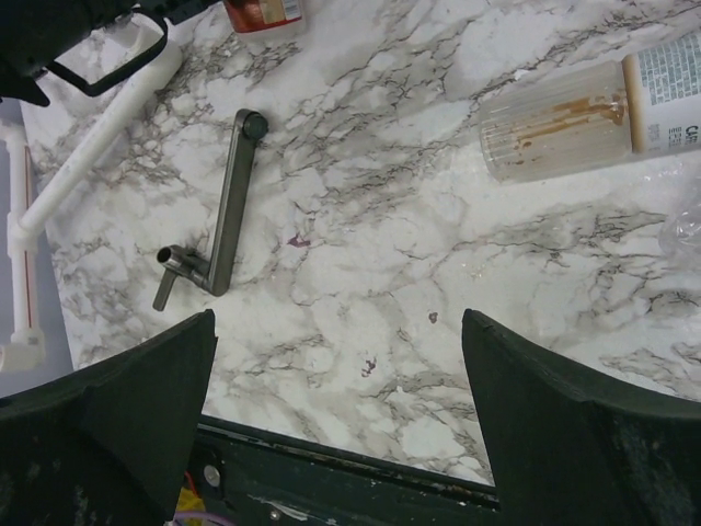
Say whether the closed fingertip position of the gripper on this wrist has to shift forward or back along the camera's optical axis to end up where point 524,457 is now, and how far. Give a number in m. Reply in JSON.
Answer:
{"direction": "back", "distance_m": 0.054}

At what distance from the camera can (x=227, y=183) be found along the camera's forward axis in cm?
41.3

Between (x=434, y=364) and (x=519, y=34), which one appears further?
(x=434, y=364)

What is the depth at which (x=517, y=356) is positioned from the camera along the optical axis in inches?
3.91

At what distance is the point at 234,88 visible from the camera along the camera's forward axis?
1.382 ft

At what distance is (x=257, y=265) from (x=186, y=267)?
0.261ft

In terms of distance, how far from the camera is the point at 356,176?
365 mm

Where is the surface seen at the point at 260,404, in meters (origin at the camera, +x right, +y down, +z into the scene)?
(-0.105, 0.155, 0.480)

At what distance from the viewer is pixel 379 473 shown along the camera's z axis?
1.339ft

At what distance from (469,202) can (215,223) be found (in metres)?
0.280

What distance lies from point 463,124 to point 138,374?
28.0 cm

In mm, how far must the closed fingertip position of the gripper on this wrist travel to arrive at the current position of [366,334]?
243

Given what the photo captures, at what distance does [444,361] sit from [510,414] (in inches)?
10.01

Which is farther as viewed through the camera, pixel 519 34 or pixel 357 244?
pixel 357 244

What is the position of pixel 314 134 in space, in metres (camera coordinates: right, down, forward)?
(-0.035, -0.117, 0.380)

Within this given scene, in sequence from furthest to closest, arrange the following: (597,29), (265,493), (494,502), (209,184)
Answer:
(265,493) → (209,184) → (494,502) → (597,29)

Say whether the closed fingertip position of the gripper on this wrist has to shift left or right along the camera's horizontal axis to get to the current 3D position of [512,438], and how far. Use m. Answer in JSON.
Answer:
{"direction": "right", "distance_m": 0.044}

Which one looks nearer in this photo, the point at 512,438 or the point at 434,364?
the point at 512,438

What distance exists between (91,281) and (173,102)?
1.058 feet

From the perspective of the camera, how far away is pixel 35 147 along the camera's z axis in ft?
2.157

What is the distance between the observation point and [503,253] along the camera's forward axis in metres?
0.312

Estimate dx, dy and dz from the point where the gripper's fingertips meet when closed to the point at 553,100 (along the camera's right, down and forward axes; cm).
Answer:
(11.6, -11.1, 8.6)

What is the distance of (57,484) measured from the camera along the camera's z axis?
7.0cm

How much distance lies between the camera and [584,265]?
28.4 centimetres

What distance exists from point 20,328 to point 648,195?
67.6cm

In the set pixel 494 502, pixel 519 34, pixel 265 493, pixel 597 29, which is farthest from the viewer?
pixel 265 493

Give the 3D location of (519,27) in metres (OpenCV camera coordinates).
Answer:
(0.110, -0.157, 0.281)
